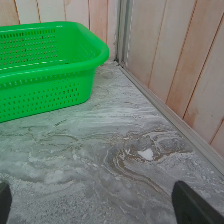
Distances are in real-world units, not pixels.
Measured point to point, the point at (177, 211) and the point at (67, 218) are 5.0 in apart.
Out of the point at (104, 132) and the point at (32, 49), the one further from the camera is the point at (32, 49).
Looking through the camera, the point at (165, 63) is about 15.6 in away.
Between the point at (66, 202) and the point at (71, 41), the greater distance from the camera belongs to the point at (71, 41).
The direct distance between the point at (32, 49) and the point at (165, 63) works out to 13.0 in.
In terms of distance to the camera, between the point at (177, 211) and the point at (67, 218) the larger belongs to the point at (67, 218).
